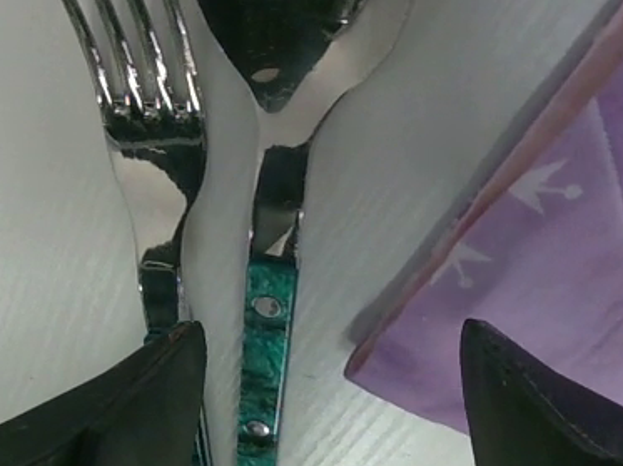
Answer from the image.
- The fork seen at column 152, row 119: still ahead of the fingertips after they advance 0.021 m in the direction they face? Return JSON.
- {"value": true}
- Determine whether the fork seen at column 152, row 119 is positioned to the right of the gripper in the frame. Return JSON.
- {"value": false}
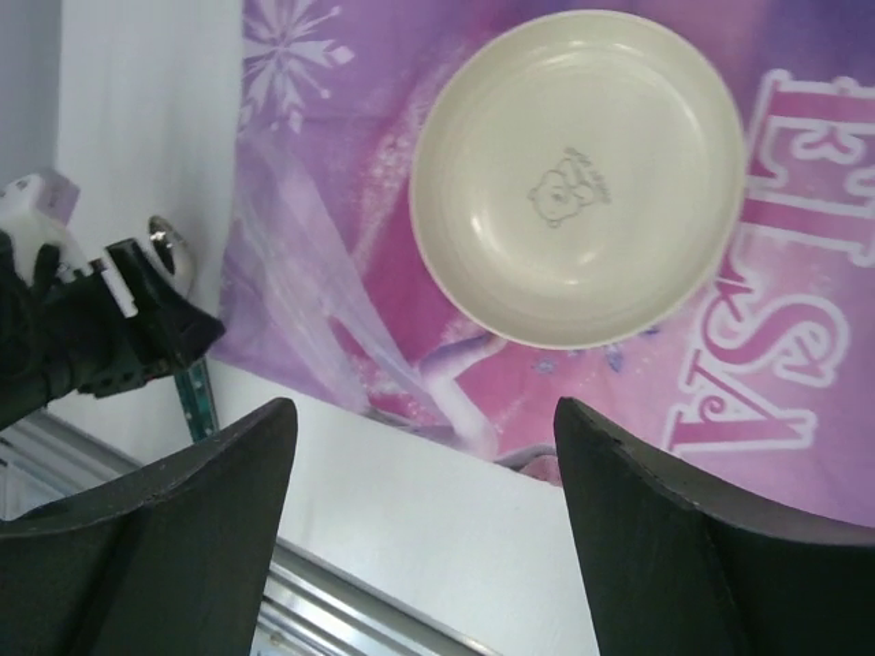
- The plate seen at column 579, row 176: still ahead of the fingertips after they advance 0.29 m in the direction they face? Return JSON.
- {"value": false}
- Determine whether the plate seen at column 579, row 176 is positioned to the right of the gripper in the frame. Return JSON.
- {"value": true}
